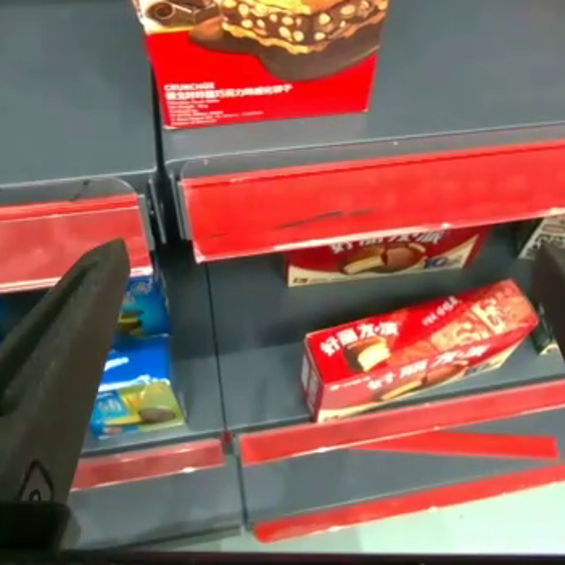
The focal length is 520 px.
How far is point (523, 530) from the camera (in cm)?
99.1
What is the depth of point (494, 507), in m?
1.006
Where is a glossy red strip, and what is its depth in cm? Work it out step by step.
Position in the image: (348, 200)
Endpoints: (497, 148), (505, 221)
Size in pixels = sqrt((505 - 497)^2 + (221 - 148)^2) = 73 px
Physical size: about 3.4 cm
Depth = focal length * physical size / size in pixels = 520 * 3.4 / 73 = 24.2 cm
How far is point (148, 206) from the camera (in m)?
0.223
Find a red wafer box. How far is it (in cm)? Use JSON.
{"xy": [383, 356], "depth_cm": 47.7}
